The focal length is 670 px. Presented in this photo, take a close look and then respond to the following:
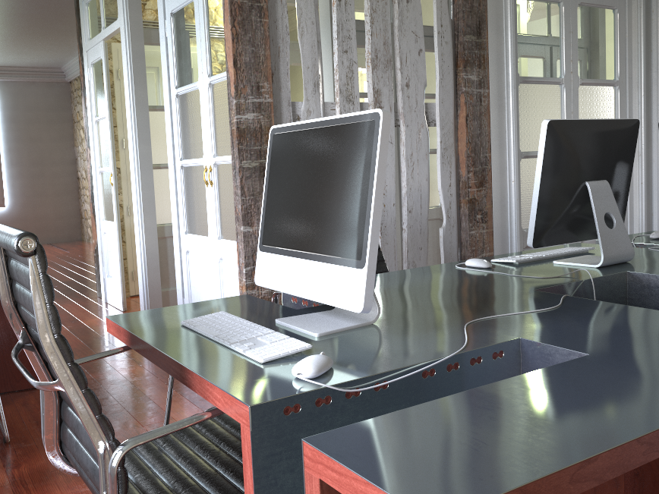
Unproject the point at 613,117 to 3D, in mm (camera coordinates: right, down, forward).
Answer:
(1742, -800, 4166)

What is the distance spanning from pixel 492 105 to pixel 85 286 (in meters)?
4.84

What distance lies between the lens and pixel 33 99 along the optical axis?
11.2 m

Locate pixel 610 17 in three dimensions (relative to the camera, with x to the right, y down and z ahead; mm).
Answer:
(1706, -1392, 4090)

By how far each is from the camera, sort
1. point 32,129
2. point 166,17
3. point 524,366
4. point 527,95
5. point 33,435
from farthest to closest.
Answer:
1. point 32,129
2. point 166,17
3. point 527,95
4. point 33,435
5. point 524,366

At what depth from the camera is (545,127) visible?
83.3 inches

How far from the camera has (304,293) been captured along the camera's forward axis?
155 cm

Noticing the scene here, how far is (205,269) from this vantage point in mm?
3915

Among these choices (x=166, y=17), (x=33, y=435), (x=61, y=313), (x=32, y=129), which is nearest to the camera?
(x=33, y=435)

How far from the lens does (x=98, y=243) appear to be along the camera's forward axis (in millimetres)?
5892

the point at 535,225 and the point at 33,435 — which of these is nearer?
the point at 535,225

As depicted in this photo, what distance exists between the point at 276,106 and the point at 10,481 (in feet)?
5.90

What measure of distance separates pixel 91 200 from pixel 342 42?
3.80m

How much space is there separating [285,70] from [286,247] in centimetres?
147

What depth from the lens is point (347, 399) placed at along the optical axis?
118cm

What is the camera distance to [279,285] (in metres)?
1.65

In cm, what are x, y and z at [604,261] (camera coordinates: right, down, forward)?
(88, 5, 219)

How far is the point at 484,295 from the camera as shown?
6.07 ft

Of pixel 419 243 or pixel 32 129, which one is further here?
pixel 32 129

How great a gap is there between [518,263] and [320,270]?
3.62 ft

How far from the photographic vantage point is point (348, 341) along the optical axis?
1.43 metres

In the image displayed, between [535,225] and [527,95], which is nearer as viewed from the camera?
[535,225]

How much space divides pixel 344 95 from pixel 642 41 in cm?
222
